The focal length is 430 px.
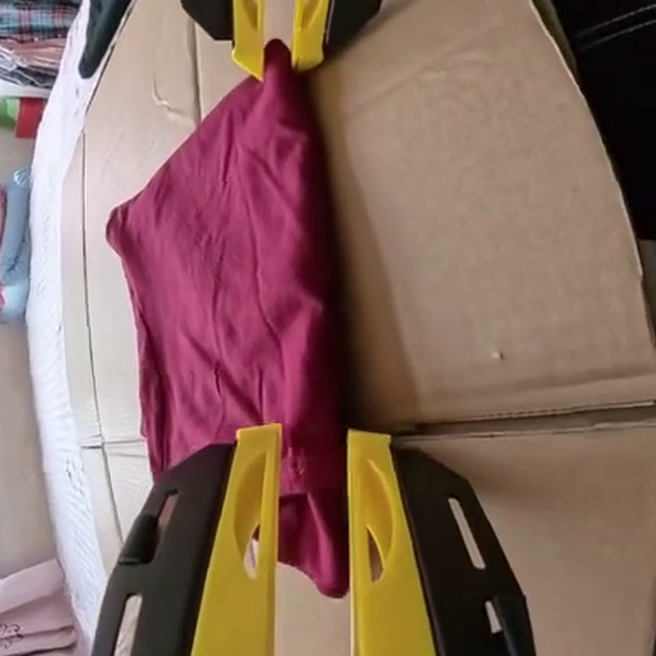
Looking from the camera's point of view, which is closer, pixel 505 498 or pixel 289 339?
pixel 505 498

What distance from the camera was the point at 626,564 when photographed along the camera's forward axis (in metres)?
0.122

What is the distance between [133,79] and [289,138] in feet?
1.645

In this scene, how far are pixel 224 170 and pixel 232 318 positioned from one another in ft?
0.356

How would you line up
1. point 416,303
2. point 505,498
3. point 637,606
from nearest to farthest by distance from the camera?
point 637,606
point 505,498
point 416,303

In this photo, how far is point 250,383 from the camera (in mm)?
267

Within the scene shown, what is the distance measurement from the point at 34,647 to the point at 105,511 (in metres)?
1.990

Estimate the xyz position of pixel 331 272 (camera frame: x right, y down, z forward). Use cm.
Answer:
(0.2, -3.0, 23.5)

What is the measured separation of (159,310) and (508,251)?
301mm

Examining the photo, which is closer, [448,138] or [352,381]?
[448,138]

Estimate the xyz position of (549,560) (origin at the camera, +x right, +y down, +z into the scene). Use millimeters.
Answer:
(95, 90, 146)

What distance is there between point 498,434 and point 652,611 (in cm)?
9.8

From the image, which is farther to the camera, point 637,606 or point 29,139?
point 29,139

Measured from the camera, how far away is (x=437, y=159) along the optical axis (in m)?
0.195

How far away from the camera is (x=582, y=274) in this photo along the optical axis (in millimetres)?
147

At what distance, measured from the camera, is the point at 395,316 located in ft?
0.700

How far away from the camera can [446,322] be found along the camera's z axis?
0.628ft

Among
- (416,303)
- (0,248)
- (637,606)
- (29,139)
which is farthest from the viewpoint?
(29,139)

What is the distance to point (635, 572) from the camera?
0.390 feet

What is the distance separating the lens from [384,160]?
0.718 ft

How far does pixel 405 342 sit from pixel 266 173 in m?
0.138

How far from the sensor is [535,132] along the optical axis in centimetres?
16.1

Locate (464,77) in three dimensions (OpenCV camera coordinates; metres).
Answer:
(0.063, -0.120, 0.184)
